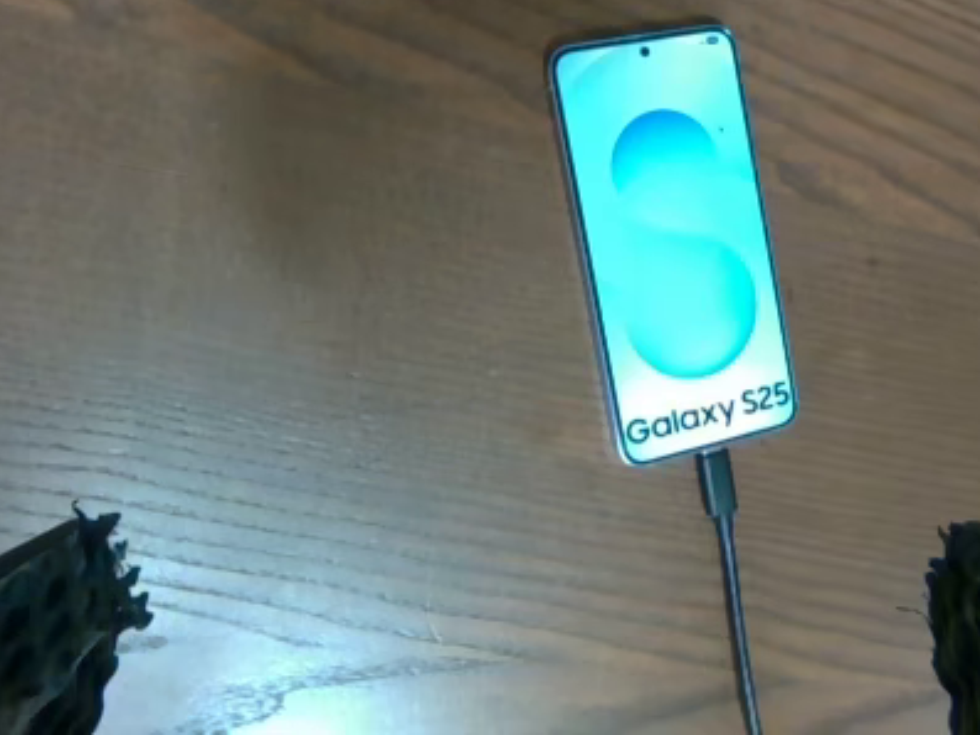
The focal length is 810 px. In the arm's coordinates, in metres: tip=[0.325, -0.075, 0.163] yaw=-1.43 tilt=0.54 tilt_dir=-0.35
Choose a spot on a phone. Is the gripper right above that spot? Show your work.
Phone: pixel (647, 90)
Spot straight below the gripper: (361, 399)
Offset right in the image ≈ 0.094 m
Offset up in the image ≈ 0.106 m
Image right, in the arm's axes = (cos(yaw), sin(yaw)) = (cos(-1.43), sin(-1.43)) = (0.140, -0.990)
Image up, in the arm's axes = (-sin(yaw), cos(yaw)) = (0.990, 0.140)
Move = offset right · image right + offset up · image up = 0.094 · (0.140, -0.990) + 0.106 · (0.990, 0.140) = (0.118, -0.078) m
Goal = tip + move = (0.325, -0.075) + (0.118, -0.078) = (0.443, -0.153) m
Distance to move = √(0.118² + (-0.078)²) = 0.141 m
Lined up (within 0.02 m)? 0.141 ≥ 0.02, so no
